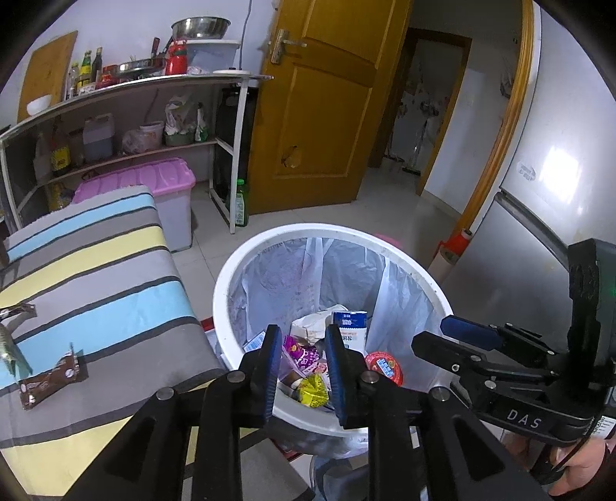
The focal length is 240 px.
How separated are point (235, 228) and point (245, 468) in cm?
112.3

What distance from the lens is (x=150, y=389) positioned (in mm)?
120

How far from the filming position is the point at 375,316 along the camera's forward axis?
310mm

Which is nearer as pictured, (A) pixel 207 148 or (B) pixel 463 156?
(A) pixel 207 148

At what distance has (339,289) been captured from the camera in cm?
34.7

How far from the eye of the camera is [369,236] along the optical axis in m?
0.300

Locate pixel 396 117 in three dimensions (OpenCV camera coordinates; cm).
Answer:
(112.7, -185.9, 231.0)

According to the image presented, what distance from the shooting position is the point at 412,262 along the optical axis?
0.274 metres

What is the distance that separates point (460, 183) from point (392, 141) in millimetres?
1165

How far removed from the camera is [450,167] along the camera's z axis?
6.029 ft

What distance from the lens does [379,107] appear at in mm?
1146

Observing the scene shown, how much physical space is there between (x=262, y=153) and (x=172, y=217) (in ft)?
1.729

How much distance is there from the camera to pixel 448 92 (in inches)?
81.05

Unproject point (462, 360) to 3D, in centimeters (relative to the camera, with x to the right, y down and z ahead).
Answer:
(9.2, 5.4, 10.9)

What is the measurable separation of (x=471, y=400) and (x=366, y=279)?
0.242 m

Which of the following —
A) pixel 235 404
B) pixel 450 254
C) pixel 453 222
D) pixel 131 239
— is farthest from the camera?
pixel 453 222

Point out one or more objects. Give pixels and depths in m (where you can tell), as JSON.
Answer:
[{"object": "dark wrapper", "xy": [17, 310]}, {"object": "striped cloth", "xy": [96, 277]}, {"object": "brown wrapper", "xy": [50, 375]}, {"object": "white bin", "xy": [231, 269], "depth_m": 0.209}, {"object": "yellow wrapper", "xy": [314, 391], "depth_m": 0.209}, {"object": "green wrapper", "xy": [10, 348]}]
